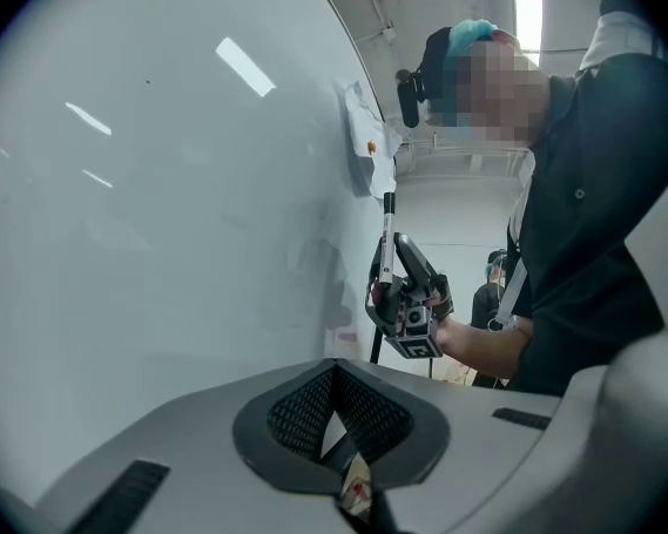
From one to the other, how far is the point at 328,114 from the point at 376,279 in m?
0.24

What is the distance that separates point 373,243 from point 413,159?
7.303 feet

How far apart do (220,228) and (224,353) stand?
0.09m

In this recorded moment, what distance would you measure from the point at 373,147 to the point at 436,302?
352mm

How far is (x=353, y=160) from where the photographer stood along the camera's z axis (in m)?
0.28

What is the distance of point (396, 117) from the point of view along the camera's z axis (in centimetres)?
145.5

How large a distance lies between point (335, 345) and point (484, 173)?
110.58 inches

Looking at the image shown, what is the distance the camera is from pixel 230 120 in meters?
0.10

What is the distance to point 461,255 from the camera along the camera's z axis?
1.71m

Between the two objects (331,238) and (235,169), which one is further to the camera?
(331,238)

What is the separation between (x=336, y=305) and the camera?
25.5 cm

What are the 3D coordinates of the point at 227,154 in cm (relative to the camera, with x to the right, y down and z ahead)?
(-7.4, -7.9, 10.0)

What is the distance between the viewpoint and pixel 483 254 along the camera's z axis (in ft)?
5.27

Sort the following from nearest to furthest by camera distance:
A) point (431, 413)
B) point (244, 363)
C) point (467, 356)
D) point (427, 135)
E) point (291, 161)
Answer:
point (431, 413)
point (244, 363)
point (291, 161)
point (467, 356)
point (427, 135)

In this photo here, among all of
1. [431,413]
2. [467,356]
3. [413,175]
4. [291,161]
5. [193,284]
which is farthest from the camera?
[413,175]

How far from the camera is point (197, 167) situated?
0.09 metres

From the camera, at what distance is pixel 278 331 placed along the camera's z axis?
156 mm

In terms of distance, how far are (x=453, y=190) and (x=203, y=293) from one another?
2.66 meters

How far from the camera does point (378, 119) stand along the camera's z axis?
14.74 inches

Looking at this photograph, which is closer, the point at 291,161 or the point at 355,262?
the point at 291,161

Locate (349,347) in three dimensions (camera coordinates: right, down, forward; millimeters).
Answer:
(28, 150, 310)

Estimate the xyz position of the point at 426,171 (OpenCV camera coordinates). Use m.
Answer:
(1.248, -1.286, 2.072)

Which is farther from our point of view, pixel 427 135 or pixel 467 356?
pixel 427 135
